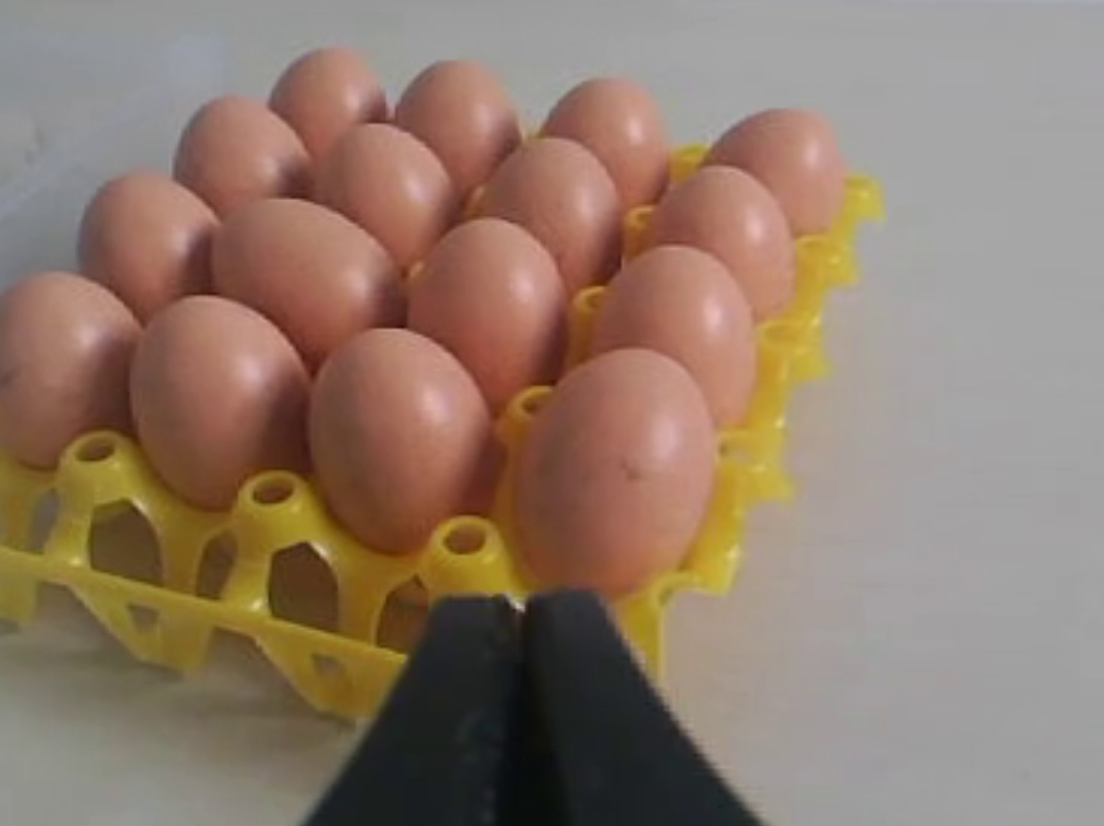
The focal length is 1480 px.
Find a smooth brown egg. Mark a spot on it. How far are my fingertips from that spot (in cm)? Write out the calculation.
Where the fingertips would meet: pixel (515, 707), depth ≈ 12.0 cm
Smooth brown egg: pixel (221, 387), depth ≈ 34.3 cm
Forward = object depth − fingertip depth = 34.3 − 12.0 = 22.3 cm
Right of the fingertips ≈ -6.5 cm
Down from the fingertips ≈ -1.1 cm
Straight-line distance = √(forward² + right² + down²) = √(22.3² + (-6.5)² + (-1.1)²) = 23.3 cm
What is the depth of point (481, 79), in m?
0.466
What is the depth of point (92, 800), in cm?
32.5
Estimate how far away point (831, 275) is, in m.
0.413
